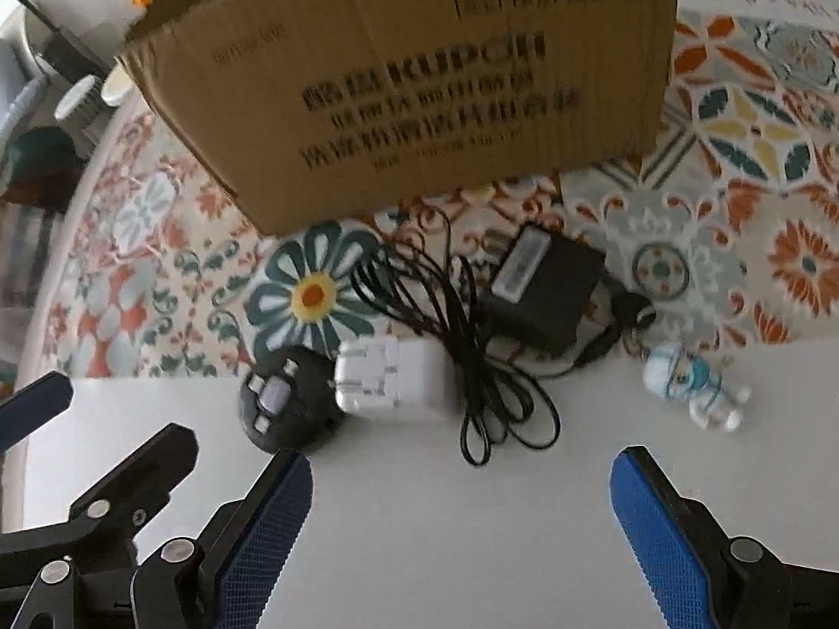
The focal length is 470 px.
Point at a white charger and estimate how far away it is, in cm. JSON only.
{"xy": [394, 378], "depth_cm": 17.8}
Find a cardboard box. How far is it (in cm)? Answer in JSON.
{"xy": [424, 57], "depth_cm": 16.6}
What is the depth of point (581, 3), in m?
0.15
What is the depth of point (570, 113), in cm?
20.5
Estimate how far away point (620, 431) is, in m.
0.20
